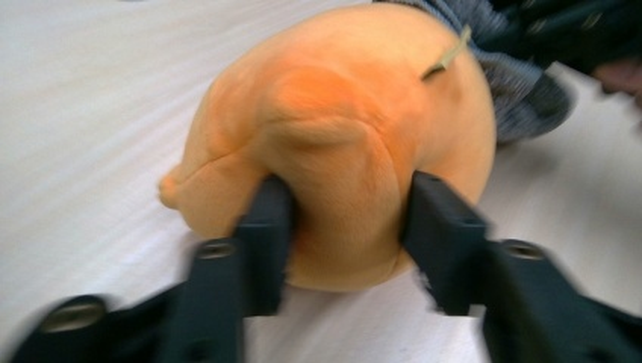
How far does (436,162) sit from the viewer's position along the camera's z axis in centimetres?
10.6

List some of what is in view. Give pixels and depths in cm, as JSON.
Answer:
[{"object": "pumpkin", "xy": [333, 142], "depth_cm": 8.4}, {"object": "small stem", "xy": [445, 58], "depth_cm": 9.8}]

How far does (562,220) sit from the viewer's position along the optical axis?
0.212m

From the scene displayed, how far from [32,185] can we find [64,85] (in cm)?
8.2

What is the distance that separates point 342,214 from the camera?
9.2 cm

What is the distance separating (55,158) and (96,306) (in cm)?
16.3

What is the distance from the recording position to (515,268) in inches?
2.50

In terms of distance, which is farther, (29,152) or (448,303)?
(29,152)

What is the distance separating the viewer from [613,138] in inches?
10.89

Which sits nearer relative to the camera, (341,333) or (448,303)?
(448,303)

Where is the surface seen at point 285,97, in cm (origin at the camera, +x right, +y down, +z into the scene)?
(-0.9, -2.1, 8.4)

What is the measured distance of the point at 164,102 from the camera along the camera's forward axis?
8.62 inches

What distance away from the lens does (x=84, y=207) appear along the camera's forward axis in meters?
0.165

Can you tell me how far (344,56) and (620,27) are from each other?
0.399 feet

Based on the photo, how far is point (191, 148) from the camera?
0.386 ft

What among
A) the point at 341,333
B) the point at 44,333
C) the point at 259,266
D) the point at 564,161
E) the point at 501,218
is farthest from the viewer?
the point at 564,161

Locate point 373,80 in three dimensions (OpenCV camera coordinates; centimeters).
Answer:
(1.4, -2.7, 8.9)

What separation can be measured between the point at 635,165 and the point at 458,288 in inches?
11.26
